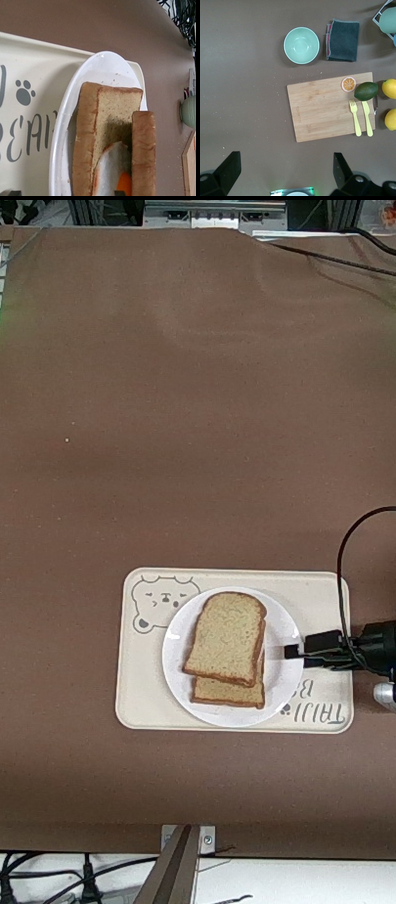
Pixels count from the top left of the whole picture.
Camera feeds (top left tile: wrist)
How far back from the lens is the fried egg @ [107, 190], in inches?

~8.2 inches.

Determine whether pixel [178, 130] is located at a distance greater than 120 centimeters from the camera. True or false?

False.

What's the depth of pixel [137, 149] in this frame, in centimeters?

~19.5 centimeters.

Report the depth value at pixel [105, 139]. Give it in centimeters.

~21.6 centimeters.

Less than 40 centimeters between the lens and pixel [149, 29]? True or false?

False.

